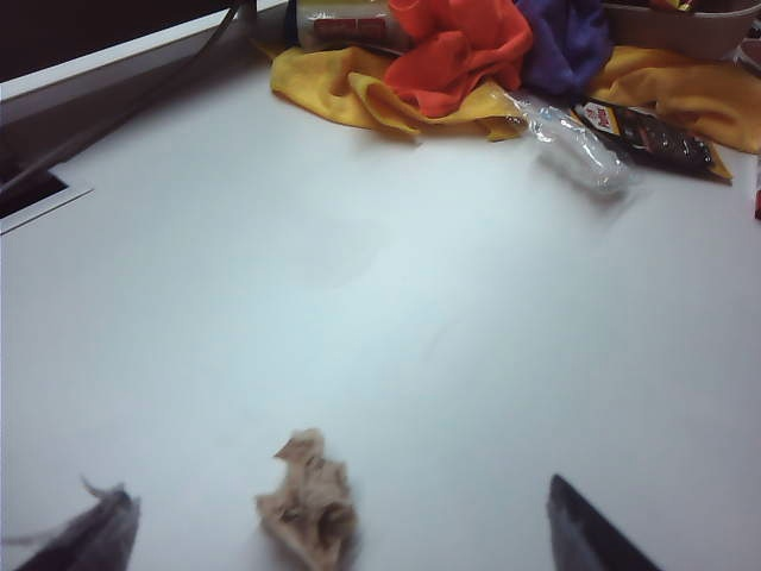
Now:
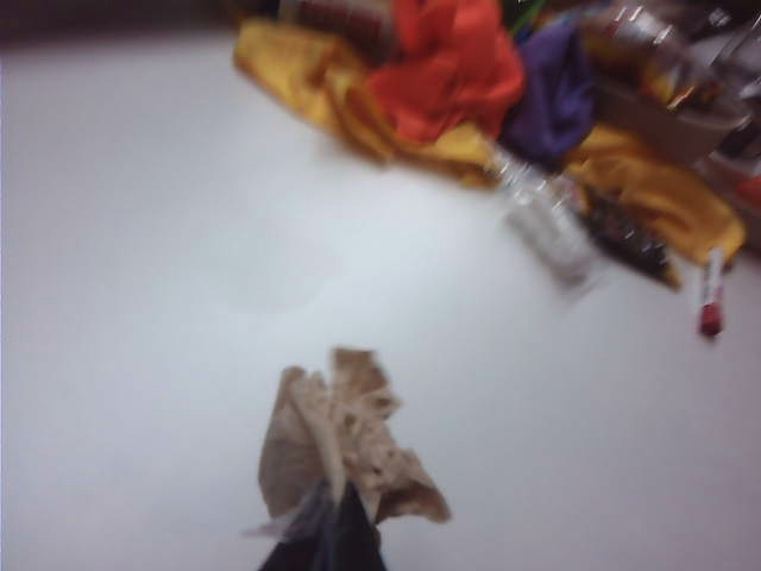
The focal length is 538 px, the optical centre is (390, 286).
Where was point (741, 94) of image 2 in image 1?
out of view
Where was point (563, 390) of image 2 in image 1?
[609, 298]
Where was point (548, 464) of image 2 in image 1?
[600, 361]
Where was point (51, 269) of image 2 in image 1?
[174, 287]
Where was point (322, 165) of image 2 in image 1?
[361, 157]
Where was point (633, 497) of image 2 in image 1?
[689, 377]
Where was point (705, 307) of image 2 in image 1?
[758, 193]
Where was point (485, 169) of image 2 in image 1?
[510, 119]
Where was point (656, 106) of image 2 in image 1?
[671, 10]
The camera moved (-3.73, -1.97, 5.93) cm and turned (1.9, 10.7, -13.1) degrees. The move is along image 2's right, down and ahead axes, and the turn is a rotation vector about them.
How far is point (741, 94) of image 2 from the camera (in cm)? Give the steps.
Match in image 1: out of view, so can't triangulate
Depth ~ 68.5 cm
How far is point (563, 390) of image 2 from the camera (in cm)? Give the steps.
Match in image 1: (609, 298)
Lens distortion: small
With the camera's turn undone = (609, 298) rotated by (-1.9, -10.7, 13.1) degrees = (490, 350)
Shift in x = 490 - 563 = -73 px
Pixels from centre = 490 - 390 = 100 px
Depth = (focal length * move right - pixels from centre * move ahead) / shift = (538 * (-3.73) - 100 * 5.93) / (-73) = (-2006.74 - 593) / (-73) = -2599.74 / (-73) = 35.6 cm
